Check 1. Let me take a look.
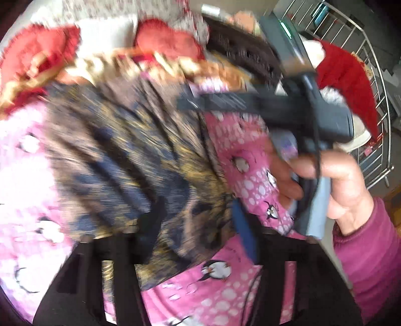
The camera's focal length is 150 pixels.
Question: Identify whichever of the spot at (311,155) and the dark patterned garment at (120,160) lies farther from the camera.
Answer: The dark patterned garment at (120,160)

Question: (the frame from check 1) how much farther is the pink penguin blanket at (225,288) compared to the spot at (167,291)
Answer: Approximately 3 centimeters

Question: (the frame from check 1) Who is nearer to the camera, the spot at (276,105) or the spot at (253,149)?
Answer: The spot at (276,105)

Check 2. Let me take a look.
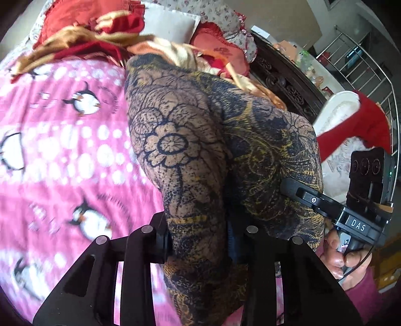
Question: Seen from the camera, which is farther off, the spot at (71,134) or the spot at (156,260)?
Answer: The spot at (71,134)

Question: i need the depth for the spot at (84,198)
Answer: Approximately 12 centimeters

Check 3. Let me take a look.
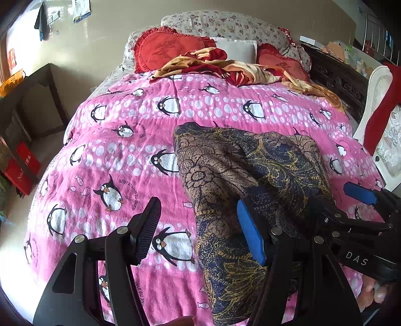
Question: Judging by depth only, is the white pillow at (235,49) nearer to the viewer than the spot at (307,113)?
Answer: No

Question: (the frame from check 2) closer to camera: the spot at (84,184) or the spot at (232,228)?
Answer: The spot at (232,228)

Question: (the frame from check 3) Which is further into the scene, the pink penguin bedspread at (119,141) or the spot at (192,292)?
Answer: The pink penguin bedspread at (119,141)

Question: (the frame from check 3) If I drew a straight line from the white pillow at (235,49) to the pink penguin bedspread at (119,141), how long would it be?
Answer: Approximately 79 centimeters

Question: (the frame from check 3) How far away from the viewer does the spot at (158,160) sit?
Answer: Approximately 25 centimeters

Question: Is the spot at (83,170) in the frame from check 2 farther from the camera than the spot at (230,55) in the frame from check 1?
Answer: No

